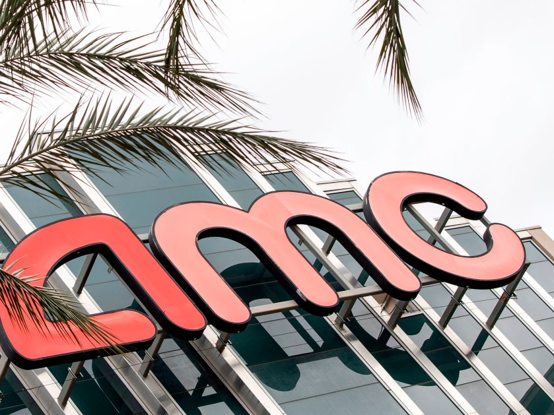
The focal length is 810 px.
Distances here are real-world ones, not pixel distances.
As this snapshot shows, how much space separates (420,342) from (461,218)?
632 cm

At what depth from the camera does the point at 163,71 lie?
31.7 feet

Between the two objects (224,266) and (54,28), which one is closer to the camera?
(54,28)

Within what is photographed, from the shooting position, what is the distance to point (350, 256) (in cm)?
2086

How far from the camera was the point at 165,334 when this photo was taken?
14648mm

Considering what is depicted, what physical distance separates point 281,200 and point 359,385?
4565mm

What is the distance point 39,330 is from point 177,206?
5247 mm

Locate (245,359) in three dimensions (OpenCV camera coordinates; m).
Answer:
(-0.66, 3.15, 16.65)

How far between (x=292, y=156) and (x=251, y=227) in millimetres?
8118

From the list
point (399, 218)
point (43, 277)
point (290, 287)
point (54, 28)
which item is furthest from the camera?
point (399, 218)

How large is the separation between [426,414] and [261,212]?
18.5ft

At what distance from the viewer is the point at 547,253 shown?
23.9 meters

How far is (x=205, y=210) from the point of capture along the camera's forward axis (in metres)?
17.4

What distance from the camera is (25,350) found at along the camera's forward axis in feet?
41.4

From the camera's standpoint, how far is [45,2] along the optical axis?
7.95m

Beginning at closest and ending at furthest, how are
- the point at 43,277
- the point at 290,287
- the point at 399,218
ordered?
the point at 43,277
the point at 290,287
the point at 399,218

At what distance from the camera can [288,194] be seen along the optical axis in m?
18.9

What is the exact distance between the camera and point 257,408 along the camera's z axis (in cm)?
1559

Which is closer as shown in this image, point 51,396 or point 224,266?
point 51,396

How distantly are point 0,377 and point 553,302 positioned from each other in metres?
15.1

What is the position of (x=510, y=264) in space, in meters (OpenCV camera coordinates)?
(5.40, 1.33, 18.78)

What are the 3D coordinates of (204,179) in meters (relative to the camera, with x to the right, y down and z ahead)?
(-1.91, -0.73, 21.13)

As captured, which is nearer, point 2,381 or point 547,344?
point 2,381
